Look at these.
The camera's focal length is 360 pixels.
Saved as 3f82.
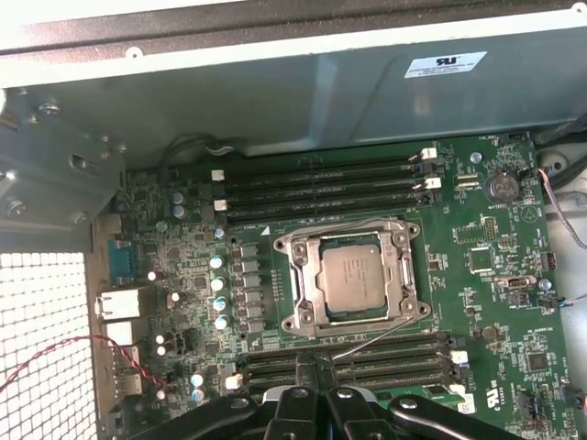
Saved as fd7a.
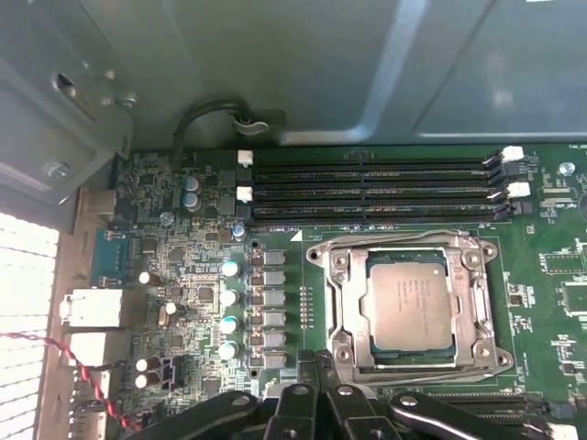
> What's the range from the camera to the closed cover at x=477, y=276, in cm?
About 18.8 centimeters.
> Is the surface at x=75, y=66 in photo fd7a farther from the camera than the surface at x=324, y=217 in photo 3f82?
Nope.
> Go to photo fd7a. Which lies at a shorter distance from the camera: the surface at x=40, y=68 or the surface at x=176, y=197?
The surface at x=40, y=68.
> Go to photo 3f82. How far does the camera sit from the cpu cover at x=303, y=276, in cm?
About 24.8 centimeters.
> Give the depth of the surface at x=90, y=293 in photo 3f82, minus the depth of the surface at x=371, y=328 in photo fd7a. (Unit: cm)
3.6 centimeters.
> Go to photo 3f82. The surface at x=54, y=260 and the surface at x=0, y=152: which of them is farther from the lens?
The surface at x=54, y=260.
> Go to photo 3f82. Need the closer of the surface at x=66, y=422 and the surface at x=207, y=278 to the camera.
The surface at x=66, y=422.
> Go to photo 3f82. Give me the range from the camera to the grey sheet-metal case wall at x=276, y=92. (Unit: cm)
About 16.8 centimeters.
